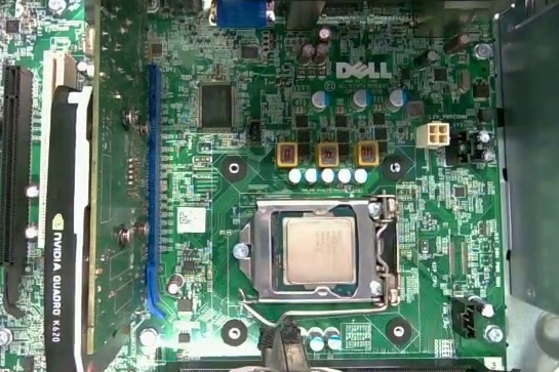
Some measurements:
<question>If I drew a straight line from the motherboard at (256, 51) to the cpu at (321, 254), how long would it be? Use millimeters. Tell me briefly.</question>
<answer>That's roughly 98 mm.</answer>
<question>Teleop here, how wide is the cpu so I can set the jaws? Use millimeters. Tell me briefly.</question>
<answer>It measures about 31 mm.</answer>
